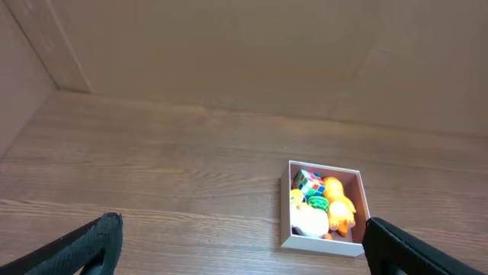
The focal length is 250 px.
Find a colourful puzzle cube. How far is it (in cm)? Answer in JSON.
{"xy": [307, 182], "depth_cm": 62.1}
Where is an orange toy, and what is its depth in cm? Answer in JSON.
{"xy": [341, 208], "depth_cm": 60.0}
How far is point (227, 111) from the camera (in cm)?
84.3
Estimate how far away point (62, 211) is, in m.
0.573
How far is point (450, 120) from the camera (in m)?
0.877
